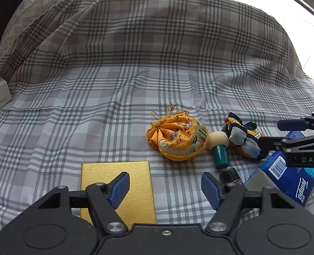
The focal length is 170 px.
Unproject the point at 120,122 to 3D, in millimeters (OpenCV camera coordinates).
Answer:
(-63, -10, 303)

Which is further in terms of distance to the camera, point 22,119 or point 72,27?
point 72,27

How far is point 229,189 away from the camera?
0.091 metres

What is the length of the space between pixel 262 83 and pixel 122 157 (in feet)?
1.538

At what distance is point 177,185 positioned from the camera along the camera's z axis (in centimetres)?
23.6

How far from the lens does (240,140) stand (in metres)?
0.253

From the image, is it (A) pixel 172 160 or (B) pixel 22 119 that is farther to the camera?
(B) pixel 22 119

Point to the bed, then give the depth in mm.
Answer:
(142, 76), 396 mm

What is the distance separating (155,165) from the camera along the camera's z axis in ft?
0.830

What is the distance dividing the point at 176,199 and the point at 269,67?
491mm

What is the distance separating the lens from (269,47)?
1.388ft

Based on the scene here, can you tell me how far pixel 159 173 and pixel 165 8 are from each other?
382mm

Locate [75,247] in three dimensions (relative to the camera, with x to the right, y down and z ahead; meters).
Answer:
(-0.029, 0.041, 0.045)

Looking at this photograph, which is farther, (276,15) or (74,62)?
(276,15)

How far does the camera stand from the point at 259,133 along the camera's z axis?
266mm

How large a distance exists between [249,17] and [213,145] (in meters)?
0.414

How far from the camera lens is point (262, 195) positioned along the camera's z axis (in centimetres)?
7.6

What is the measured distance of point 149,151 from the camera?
0.268m

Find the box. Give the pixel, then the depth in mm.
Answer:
(138, 189), 192 mm
